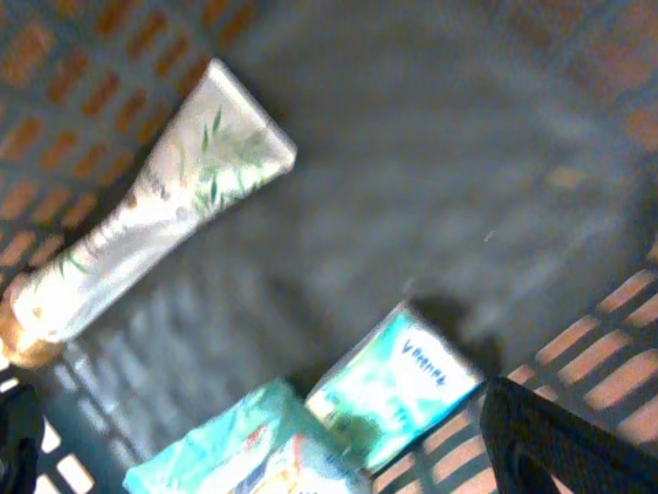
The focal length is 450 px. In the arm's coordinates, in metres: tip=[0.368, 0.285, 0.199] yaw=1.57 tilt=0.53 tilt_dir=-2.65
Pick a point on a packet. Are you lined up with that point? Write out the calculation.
Packet: pixel (399, 382)
Spot straight below the gripper: (341, 307)
Error right in the image ≈ 0.033 m
Error up in the image ≈ -0.034 m
Image right, in the arm's axes = (cos(yaw), sin(yaw)) = (cos(1.57), sin(1.57)) = (0.001, 1.000)
Image up, in the arm's axes = (-sin(yaw), cos(yaw)) = (-1.000, 0.001)
Move = error right × image right + error up × image up = 0.033 × (0.001, 1.000) + (-0.034) × (-1.000, 0.001) = (0.034, 0.033) m
Target = tip + move = (0.368, 0.285) + (0.034, 0.033) = (0.402, 0.318) m
Length of the move = √(0.034² + 0.033²) = 0.047 m
Lined up (within 0.02 m)? 0.047 ≥ 0.02, so no
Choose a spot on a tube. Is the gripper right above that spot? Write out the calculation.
Tube: pixel (224, 151)
Spot straight below the gripper: (341, 307)
Error right in the image ≈ -0.061 m
Error up in the image ≈ 0.087 m
Image right, in the arm's axes = (cos(yaw), sin(yaw)) = (cos(1.57), sin(1.57)) = (0.001, 1.000)
Image up, in the arm's axes = (-sin(yaw), cos(yaw)) = (-1.000, 0.001)
Move = error right × image right + error up × image up = -0.061 × (0.001, 1.000) + 0.087 × (-1.000, 0.001) = (-0.087, -0.061) m
Target = tip + move = (0.368, 0.285) + (-0.087, -0.061) = (0.281, 0.224) m
Length of the move = √((-0.087)² + (-0.061)²) = 0.106 m
Lined up (within 0.02 m)? 0.106 ≥ 0.02, so no
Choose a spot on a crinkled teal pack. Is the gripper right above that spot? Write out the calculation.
Crinkled teal pack: pixel (214, 457)
Spot straight below the gripper: (341, 307)
Error right in the image ≈ -0.066 m
Error up in the image ≈ -0.083 m
Image right, in the arm's axes = (cos(yaw), sin(yaw)) = (cos(1.57), sin(1.57)) = (0.001, 1.000)
Image up, in the arm's axes = (-sin(yaw), cos(yaw)) = (-1.000, 0.001)
Move = error right × image right + error up × image up = -0.066 × (0.001, 1.000) + (-0.083) × (-1.000, 0.001) = (0.083, -0.066) m
Target = tip + move = (0.368, 0.285) + (0.083, -0.066) = (0.451, 0.219) m
Length of the move = √(0.083² + (-0.066)²) = 0.106 m
Lined up (within 0.02 m)? 0.106 ≥ 0.02, so no
